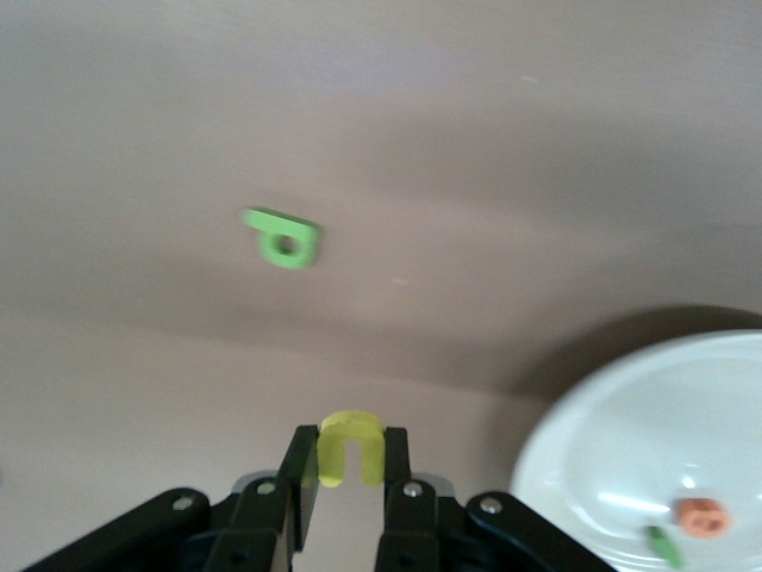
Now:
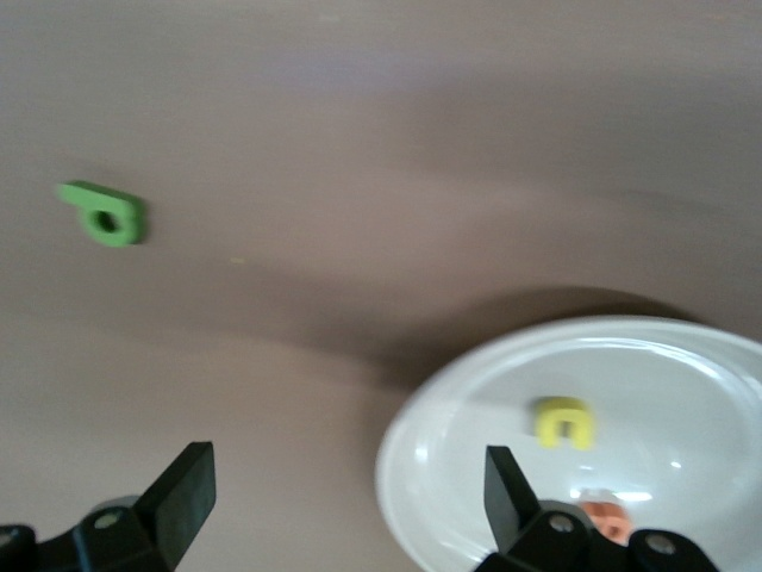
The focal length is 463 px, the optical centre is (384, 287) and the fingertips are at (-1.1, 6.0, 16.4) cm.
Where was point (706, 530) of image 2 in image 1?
out of view
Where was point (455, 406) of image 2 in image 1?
[587, 414]
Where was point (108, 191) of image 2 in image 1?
[289, 216]
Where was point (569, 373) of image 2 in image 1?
[688, 382]
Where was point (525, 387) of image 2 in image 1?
[645, 397]
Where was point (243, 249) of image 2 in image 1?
[405, 271]
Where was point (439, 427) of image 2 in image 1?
[571, 433]
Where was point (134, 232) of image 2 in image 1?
[310, 255]
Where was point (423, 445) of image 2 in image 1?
[558, 447]
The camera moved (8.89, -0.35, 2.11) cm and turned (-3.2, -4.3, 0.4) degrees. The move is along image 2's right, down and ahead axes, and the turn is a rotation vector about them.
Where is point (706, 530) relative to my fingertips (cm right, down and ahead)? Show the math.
Match in image 1: out of view, so can't triangulate
Depth by eye ≈ 22.1 cm
Right of the camera ≈ 15.6 cm
Down from the camera ≈ 11.8 cm
From the fingertips = (right, down, depth) - fingertips = (15.6, 11.8, 22.1) - (-1.1, 6.0, 16.4) = (16.7, 5.8, 5.7) cm
If I closed now, would that point be between the fingertips? no
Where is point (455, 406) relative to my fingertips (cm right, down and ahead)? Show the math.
Match in image 1: (587, 414)
Lens distortion: small
With the camera's turn undone = (587, 414) rotated by (3.2, 4.3, -0.4) degrees = (628, 389)
Disparity in x = 628 - 455 = 173 px
Pixels from centre = 628 - 384 = 244 px
Depth = (focal length × move right - pixels from centre × move ahead) / disparity = (463 × 8.89 - 244 × 2.11) / 173 = (4116.07 - 514.84) / 173 = 3601.23 / 173 = 20.8 cm
Right of the camera = (x - centre x) × depth / focal length = (455 - 384) × 20.8 / 463 = 3.2 cm
Down from the camera = (y - centre y) × depth / focal length = (406 - 287) × 20.8 / 463 = 5.3 cm
From the fingertips = (right, down, depth) - fingertips = (3.2, 5.3, 20.8) - (-1.1, 6.0, 16.4) = (4.3, -0.7, 4.4) cm
If I closed now, would that point be between the fingertips? no
